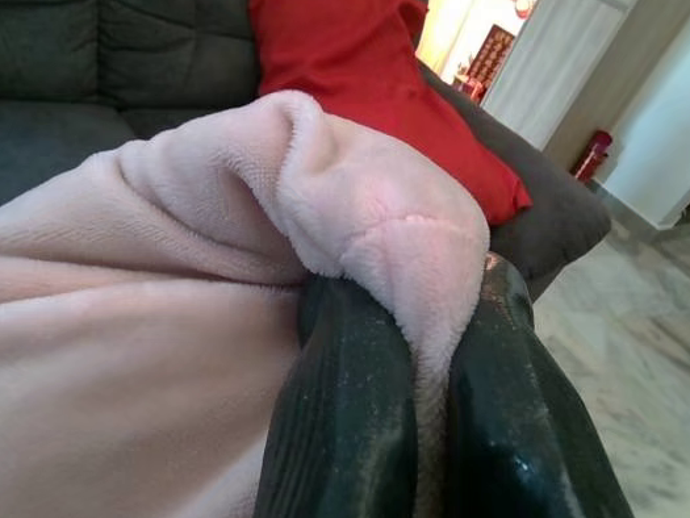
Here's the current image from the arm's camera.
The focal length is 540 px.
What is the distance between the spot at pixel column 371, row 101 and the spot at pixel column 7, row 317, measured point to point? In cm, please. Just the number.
80.6

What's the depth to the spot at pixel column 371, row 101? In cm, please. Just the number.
85.0

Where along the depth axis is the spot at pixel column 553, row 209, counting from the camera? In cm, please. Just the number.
89.2

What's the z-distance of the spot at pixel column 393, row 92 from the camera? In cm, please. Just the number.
89.9

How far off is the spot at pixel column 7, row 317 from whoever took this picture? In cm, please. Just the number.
9.6

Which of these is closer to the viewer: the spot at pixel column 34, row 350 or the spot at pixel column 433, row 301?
spot at pixel column 433, row 301

